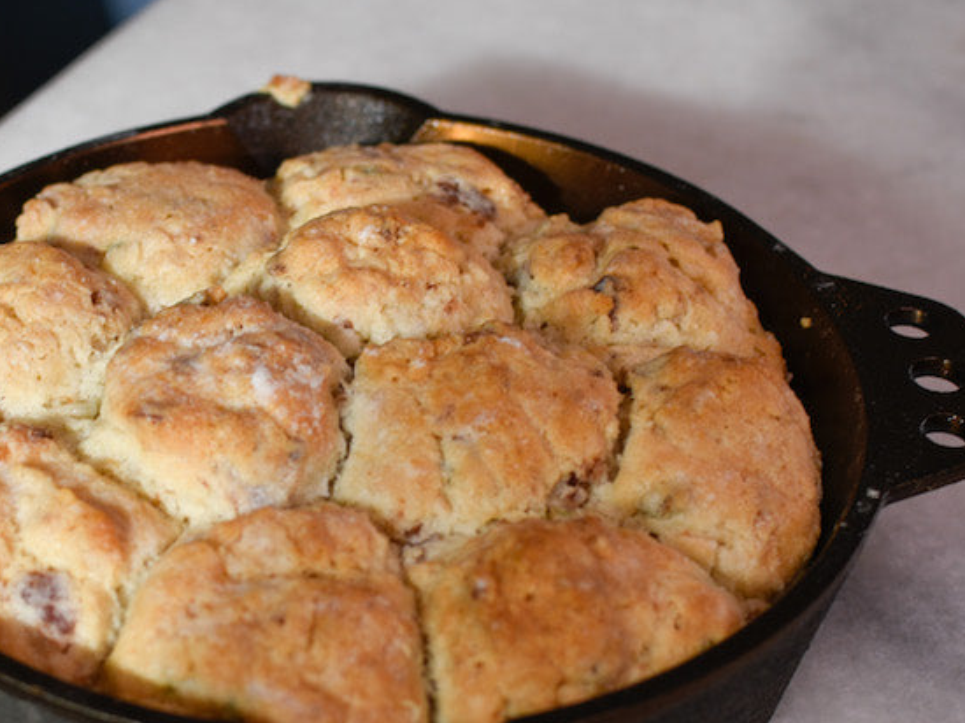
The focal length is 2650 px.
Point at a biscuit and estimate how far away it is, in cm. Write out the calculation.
Pixel: (557, 620)
Edges: (430, 651), (711, 581)
Size in the image = sqrt((711 - 430)^2 + (651 - 581)^2) = 290 px
True size ≈ 6.7 cm
Depth = focal length * true size / size in the image = 2650 * 6.7 / 290 = 61.2 cm
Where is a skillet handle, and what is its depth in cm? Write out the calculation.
Pixel: (920, 388)
Edges: (876, 285), (958, 479)
Size in the image = sqrt((958 - 876)^2 + (479 - 285)^2) = 211 px
True size ≈ 5.3 cm
Depth = focal length * true size / size in the image = 2650 * 5.3 / 211 = 66.6 cm
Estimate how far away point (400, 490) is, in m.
0.645
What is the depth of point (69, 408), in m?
0.681
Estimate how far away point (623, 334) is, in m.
0.696
